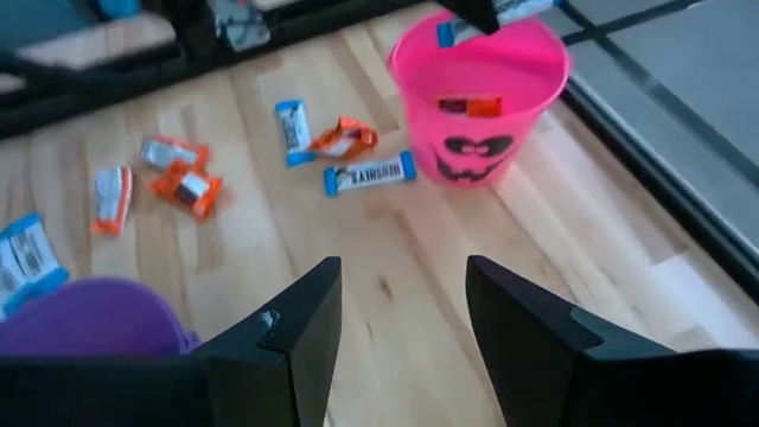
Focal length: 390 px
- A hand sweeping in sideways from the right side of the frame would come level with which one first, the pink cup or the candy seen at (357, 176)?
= the pink cup
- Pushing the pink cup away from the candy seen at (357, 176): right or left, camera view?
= right
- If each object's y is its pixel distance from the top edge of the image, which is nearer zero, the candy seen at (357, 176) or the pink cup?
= the pink cup
